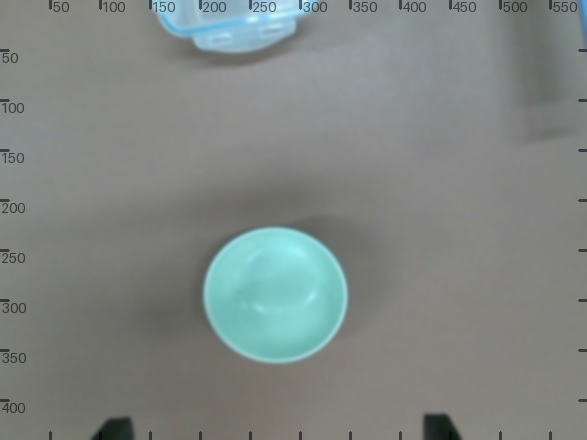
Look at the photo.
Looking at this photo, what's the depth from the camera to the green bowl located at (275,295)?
The green bowl located at (275,295) sits about 0.497 m away.
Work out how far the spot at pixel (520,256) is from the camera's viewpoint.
It's about 0.492 m away.
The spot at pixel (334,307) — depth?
0.471 m or so.
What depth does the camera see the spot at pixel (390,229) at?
Close to 0.492 m.
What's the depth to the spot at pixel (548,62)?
0.456 m, roughly.
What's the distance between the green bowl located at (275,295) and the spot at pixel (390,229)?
Best guess: 0.134 m.
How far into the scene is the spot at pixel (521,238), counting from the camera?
I'd say 0.488 m.
